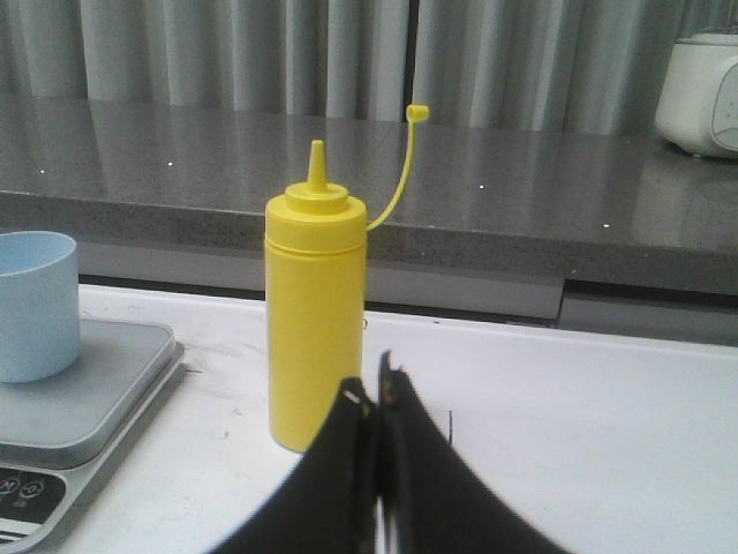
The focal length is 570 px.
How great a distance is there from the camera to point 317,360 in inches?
13.90

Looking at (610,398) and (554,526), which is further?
(610,398)

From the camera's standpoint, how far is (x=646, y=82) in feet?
3.432

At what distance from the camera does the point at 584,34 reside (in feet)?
3.417

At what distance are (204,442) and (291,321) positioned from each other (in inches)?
4.67

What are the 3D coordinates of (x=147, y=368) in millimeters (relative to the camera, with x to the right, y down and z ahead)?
(-155, 74, 404)

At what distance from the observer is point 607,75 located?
1051mm

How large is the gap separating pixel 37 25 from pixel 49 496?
112.6cm

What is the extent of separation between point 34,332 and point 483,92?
2.965 feet

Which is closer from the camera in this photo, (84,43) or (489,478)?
(489,478)

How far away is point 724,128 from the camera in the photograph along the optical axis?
0.821m

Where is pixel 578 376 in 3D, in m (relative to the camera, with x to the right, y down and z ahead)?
(0.180, 0.096, 0.483)

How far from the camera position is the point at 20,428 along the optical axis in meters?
0.341

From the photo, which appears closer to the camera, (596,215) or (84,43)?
(596,215)

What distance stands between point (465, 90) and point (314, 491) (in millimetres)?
1096

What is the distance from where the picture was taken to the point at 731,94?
2.640ft

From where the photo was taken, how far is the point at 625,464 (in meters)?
0.388

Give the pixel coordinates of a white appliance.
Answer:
[700,79]
